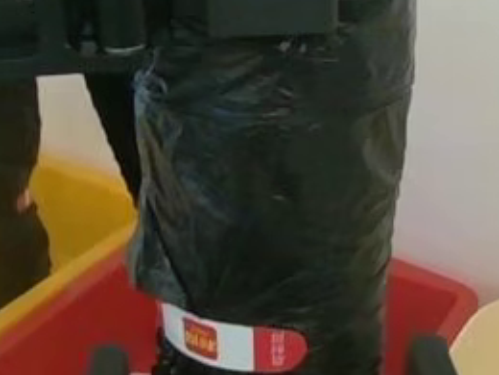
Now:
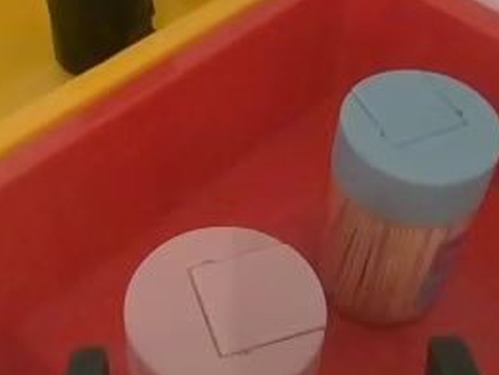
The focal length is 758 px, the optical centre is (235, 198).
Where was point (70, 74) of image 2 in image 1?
out of view
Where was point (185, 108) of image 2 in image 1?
[86, 319]
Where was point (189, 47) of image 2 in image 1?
[84, 276]
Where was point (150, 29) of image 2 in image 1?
[48, 274]
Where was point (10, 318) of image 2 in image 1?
out of view
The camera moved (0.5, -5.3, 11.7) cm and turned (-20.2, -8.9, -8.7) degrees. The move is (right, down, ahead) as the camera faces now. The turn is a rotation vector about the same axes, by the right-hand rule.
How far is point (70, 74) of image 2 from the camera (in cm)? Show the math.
In image 1: out of view, so can't triangulate
Depth ~ 37.4 cm
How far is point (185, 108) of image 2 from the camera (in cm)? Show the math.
In image 1: (86, 319)
Lens distortion: small
Without the rotation = (86, 319) rotated by (20.2, 8.9, 8.7) degrees = (209, 35)
Disparity in y = 35 - 108 = -73 px
Pixels from centre = 35 - 198 = -163 px
Depth = (focal length * move down - pixels from centre * move ahead) / disparity = (758 * (-5.3) - (-163) * 11.7) / (-73) = (-4017.4 - (-1907.1)) / (-73) = -2110.3 / (-73) = 28.9 cm
